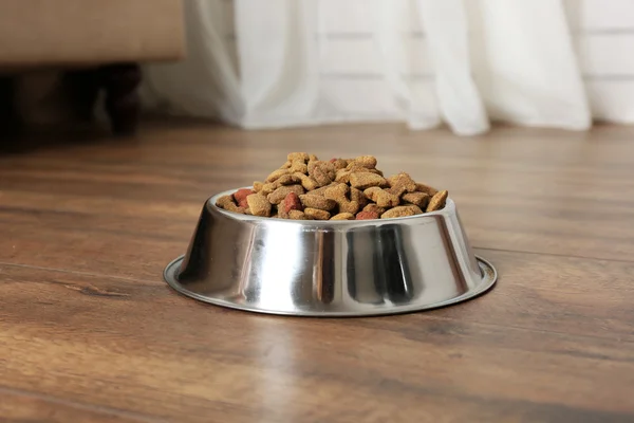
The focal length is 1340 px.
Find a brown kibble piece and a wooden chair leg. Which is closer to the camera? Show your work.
Brown kibble piece: at (402, 212), depth ~ 86.6 cm
Wooden chair leg: at (122, 96), depth ~ 182.8 cm
Compare the depths: 86.6 < 182.8
Closer to the camera: brown kibble piece
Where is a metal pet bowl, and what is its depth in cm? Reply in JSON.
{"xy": [329, 263], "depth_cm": 83.2}
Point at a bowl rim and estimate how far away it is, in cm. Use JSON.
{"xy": [323, 222], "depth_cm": 83.7}
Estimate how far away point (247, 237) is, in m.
0.855
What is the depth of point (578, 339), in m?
0.791
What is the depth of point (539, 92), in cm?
183.7
